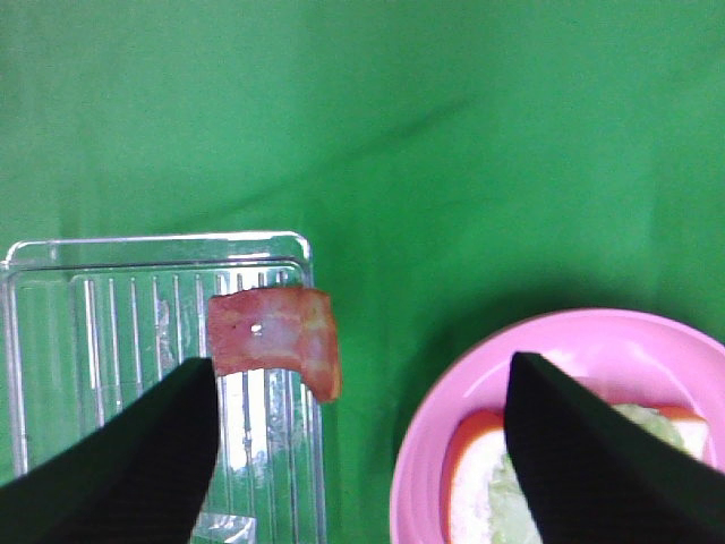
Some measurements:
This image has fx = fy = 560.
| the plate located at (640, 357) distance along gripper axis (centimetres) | 15.0 |
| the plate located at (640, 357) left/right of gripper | right |
